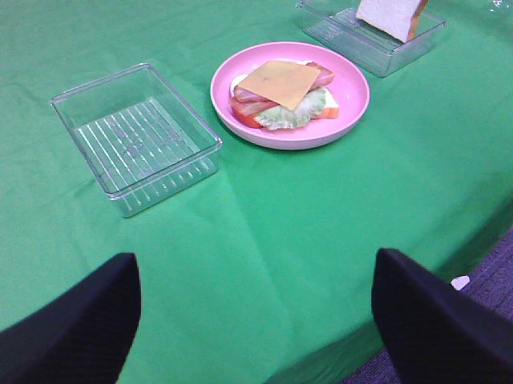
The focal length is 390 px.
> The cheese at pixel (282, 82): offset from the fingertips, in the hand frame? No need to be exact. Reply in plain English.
To get to the cheese at pixel (282, 82): 0.04 metres right, 0.00 metres up and 0.43 metres forward.
